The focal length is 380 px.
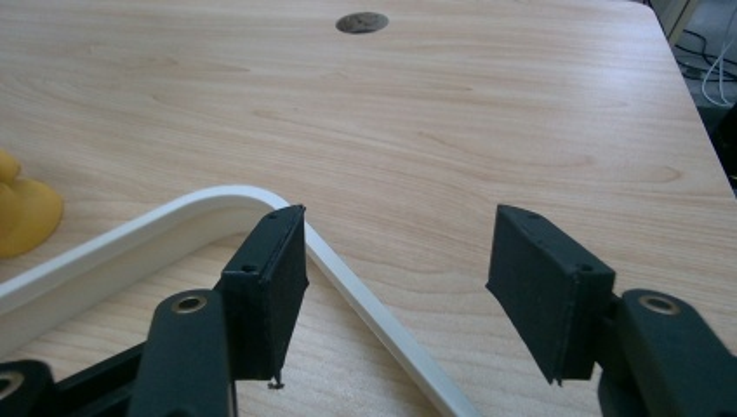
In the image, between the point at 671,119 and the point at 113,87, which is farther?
the point at 113,87

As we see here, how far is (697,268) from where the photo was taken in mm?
162

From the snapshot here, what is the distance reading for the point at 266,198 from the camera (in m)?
0.16

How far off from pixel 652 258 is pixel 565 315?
131mm

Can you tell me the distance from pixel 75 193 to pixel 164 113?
0.267 feet

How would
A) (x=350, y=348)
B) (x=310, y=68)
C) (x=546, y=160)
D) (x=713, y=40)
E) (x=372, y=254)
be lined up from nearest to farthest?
(x=350, y=348)
(x=372, y=254)
(x=546, y=160)
(x=310, y=68)
(x=713, y=40)

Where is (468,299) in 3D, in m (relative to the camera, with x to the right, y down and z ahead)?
(0.043, 0.039, 0.159)

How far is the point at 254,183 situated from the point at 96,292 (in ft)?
0.30

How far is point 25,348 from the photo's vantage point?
15.9 cm

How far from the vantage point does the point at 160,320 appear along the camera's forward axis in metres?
0.06

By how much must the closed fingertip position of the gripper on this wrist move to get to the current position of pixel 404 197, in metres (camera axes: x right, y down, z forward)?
(0.011, -0.012, 0.088)

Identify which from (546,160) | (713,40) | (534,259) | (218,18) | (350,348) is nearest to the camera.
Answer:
(534,259)

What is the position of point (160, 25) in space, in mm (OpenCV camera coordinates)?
(-211, -187, 383)

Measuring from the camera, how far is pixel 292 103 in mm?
268

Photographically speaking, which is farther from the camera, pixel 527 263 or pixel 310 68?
pixel 310 68

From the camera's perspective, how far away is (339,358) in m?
0.15

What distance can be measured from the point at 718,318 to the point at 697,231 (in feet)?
0.15

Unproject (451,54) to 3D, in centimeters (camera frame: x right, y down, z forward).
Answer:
(6.7, -12.2, 29.9)

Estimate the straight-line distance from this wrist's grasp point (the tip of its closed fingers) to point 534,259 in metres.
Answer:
0.04

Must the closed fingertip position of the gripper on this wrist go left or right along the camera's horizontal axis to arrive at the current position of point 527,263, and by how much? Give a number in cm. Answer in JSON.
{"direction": "right", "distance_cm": 2.6}

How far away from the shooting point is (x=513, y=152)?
0.22 meters

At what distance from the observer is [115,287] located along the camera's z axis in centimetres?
17.2

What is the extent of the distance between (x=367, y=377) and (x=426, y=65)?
0.768 feet

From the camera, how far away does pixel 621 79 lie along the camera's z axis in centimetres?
26.1

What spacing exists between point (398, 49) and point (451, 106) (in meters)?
0.09

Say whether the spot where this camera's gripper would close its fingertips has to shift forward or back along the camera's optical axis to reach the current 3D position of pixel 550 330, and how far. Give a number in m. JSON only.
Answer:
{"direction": "back", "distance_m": 0.038}

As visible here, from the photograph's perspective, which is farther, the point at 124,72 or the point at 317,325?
the point at 124,72
